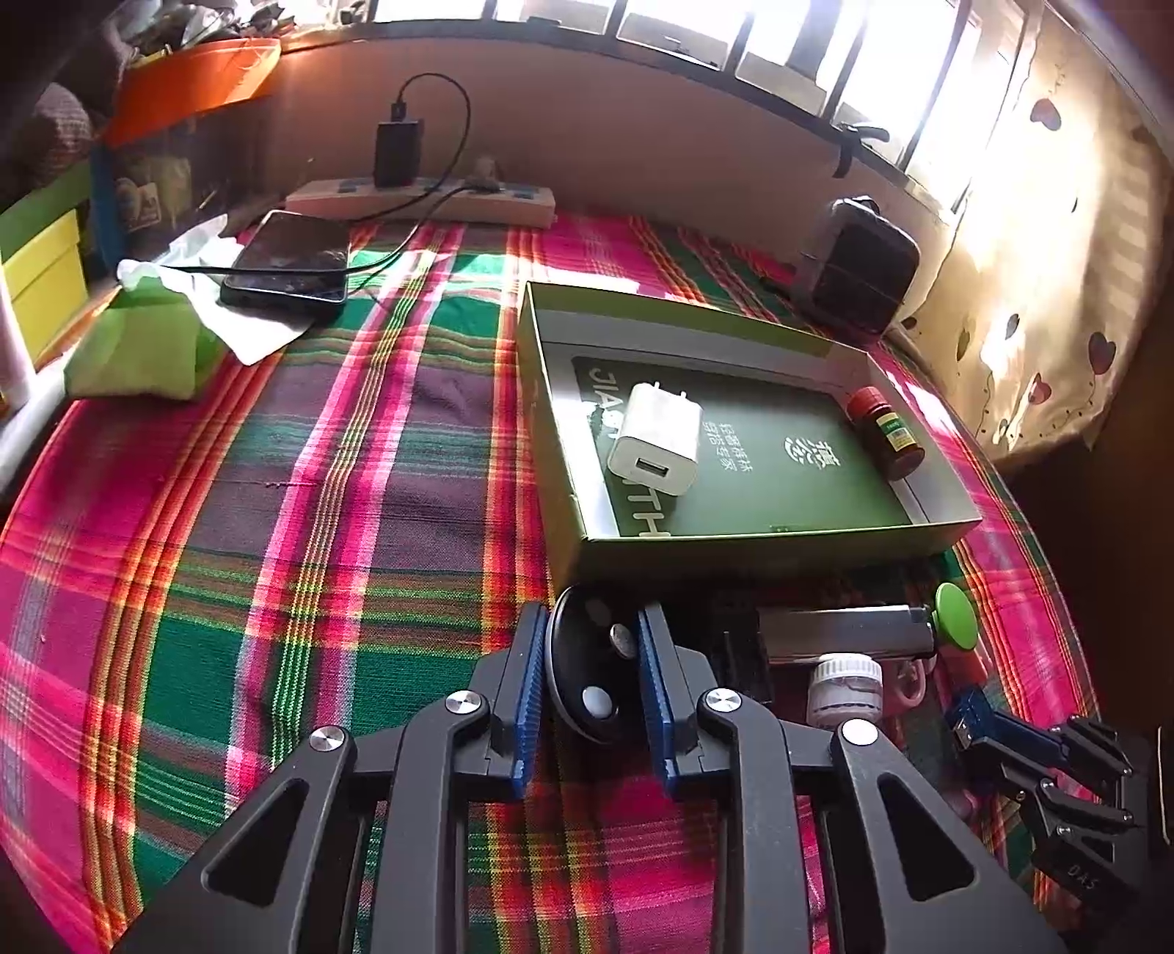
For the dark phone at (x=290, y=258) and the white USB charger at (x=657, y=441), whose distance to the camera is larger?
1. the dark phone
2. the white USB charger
1.
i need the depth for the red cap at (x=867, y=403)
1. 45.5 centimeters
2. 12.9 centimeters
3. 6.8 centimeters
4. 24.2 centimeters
4.
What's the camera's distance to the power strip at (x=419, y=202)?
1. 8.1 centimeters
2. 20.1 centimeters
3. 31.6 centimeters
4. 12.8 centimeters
3.
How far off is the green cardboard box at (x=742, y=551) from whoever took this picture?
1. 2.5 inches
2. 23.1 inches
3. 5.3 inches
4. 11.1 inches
3.
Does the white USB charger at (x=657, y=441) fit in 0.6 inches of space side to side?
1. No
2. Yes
1.
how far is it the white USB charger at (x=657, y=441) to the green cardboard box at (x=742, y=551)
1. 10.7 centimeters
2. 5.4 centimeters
2.
